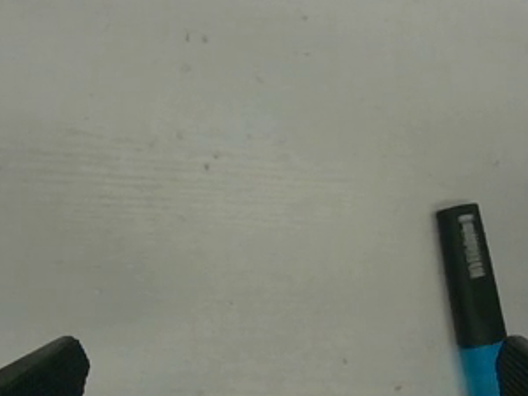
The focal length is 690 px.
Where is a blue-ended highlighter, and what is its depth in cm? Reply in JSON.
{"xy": [472, 287], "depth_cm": 35.2}
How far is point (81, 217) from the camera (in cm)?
29.0
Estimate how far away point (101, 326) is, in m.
0.292
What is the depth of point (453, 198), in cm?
36.5
